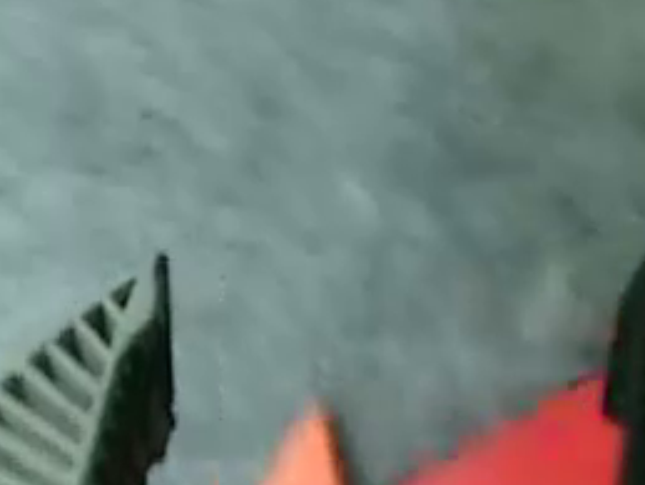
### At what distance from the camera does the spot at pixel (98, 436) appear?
Roughly 9.9 cm

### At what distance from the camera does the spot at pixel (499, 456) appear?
Roughly 20.6 cm

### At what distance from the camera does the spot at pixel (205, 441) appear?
Roughly 21.9 cm

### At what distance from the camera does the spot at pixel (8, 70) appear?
Roughly 22.9 cm

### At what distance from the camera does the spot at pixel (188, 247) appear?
Roughly 22.1 cm

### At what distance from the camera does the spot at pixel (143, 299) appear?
Roughly 11.7 cm

